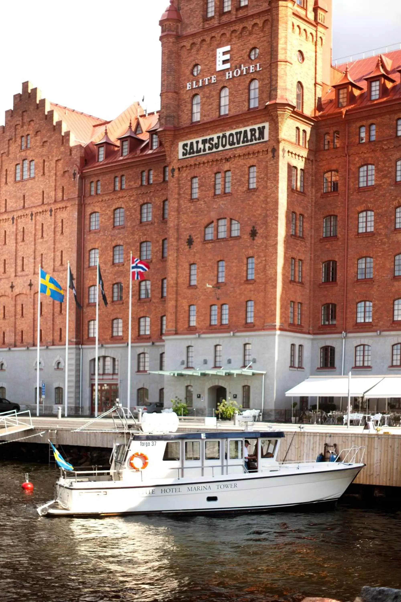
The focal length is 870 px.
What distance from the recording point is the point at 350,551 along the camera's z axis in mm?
29078

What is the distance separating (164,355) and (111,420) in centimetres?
1202

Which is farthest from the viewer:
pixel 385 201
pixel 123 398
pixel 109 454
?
pixel 123 398

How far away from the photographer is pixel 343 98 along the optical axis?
64.4 metres

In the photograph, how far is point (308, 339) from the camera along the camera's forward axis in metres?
63.3

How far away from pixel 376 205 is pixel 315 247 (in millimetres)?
5582

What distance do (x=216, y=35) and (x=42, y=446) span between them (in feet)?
107

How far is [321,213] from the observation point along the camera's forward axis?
63938 mm

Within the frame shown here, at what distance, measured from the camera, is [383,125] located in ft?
201

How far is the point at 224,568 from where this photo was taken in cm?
2689

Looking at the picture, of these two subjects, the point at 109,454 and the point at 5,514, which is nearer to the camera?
the point at 5,514

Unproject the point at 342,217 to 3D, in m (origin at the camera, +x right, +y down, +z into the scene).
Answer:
(10.18, -5.97, 62.84)

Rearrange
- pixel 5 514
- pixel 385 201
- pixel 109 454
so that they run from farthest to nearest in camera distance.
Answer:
pixel 385 201 > pixel 109 454 > pixel 5 514

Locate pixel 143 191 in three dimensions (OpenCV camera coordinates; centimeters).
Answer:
(-474, -913, 7325)

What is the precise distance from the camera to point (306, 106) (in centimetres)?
6419

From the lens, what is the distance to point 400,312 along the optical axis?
59.6 m

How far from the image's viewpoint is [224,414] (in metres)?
56.4

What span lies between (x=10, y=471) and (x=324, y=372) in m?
24.0

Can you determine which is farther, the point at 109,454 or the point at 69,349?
the point at 69,349

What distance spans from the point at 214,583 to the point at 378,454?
15.7 m

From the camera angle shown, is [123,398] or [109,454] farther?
[123,398]

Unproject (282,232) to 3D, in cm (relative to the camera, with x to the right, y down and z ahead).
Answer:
(569, -475, 6106)

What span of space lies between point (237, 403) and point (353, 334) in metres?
9.46
